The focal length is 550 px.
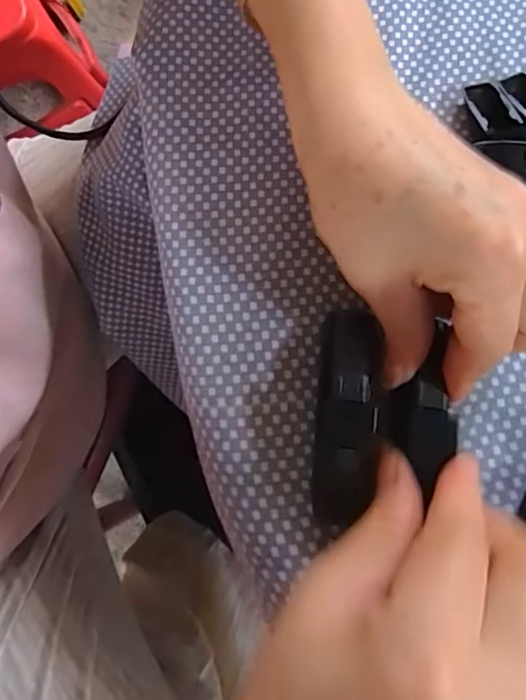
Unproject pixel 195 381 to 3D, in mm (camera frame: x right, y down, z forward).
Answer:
(-26, 5, 233)

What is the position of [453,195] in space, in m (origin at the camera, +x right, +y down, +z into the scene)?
(0.057, -0.048, 0.152)

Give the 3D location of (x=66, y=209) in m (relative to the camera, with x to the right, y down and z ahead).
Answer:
(-0.137, -0.106, 0.379)

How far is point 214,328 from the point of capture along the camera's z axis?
22.9 centimetres

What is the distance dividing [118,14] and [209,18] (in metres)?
1.058

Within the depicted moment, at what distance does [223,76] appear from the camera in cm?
22.8

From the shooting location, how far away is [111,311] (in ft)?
1.242

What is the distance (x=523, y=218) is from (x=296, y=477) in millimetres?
128

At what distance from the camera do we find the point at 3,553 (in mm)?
399

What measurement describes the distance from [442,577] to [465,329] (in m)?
0.066

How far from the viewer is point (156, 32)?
0.227m

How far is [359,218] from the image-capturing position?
16.8cm

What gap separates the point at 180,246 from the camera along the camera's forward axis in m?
0.230

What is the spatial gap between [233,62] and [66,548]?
0.346m

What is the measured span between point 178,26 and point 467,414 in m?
0.211

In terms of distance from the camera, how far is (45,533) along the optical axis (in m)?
0.436

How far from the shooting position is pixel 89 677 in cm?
37.5
